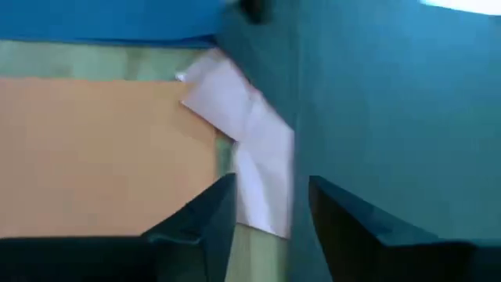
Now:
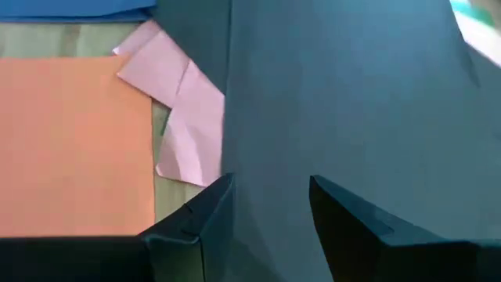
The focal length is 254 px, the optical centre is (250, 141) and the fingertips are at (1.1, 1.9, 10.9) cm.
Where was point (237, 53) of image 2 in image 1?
[305, 87]
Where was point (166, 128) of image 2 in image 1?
[230, 161]
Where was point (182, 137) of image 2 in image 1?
[248, 173]
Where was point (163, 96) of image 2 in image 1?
[228, 127]
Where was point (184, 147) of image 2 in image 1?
[250, 185]
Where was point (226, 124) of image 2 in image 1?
[296, 163]
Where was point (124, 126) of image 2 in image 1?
[186, 156]
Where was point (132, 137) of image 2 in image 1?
[194, 169]
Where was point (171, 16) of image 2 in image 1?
[237, 45]
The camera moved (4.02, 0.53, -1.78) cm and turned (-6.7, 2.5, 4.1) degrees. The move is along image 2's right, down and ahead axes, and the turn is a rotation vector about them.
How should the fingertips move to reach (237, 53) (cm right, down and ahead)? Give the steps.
Match in image 1: (305, 87)
Lens distortion: small
Without the rotation = (305, 87) rotated by (6.7, -2.5, -4.1) degrees = (290, 52)
Disparity in x = 290 − 237 = 53 px
Pixels from centre = 290 − 250 = 40 px
Depth = (focal length × move right − pixels from centre × move ahead) ÷ disparity = (254 × 4.02 − 40 × (-1.78)) ÷ 53 = (1021.08 − (-71.2)) ÷ 53 = 1092.28 ÷ 53 = 20.6 cm
Right of the camera = (x − centre x) × depth ÷ focal length = (237 − 250) × 20.6 ÷ 254 = -1.1 cm
Down from the camera = (y − centre y) × depth ÷ focal length = (53 − 141) × 20.6 ÷ 254 = -7.1 cm
Offset = (right, down, depth) − fingertips = (-1.1, -7.1, 20.6) − (1.1, 1.9, 10.9) = (-2.2, -9.0, 9.7) cm
Between the fingers? no
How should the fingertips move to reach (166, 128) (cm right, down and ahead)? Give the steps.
Match in image 1: (230, 161)
Lens distortion: small
Without the rotation = (230, 161) rotated by (6.7, -2.5, -4.1) degrees = (219, 133)
Disparity in x = 219 − 166 = 53 px
Pixels from centre = 219 − 250 = -31 px
Depth = (focal length × move right − pixels from centre × move ahead) ÷ disparity = (254 × 4.02 − (-31) × (-1.78)) ÷ 53 = (1021.08 − 55.18) ÷ 53 = 965.9 ÷ 53 = 18.2 cm
Right of the camera = (x − centre x) × depth ÷ focal length = (166 − 250) × 18.2 ÷ 254 = -6.0 cm
Down from the camera = (y − centre y) × depth ÷ focal length = (128 − 141) × 18.2 ÷ 254 = -0.9 cm
Offset = (right, down, depth) − fingertips = (-6.0, -0.9, 18.2) − (1.1, 1.9, 10.9) = (-7.1, -2.8, 7.3) cm
Between the fingers? no
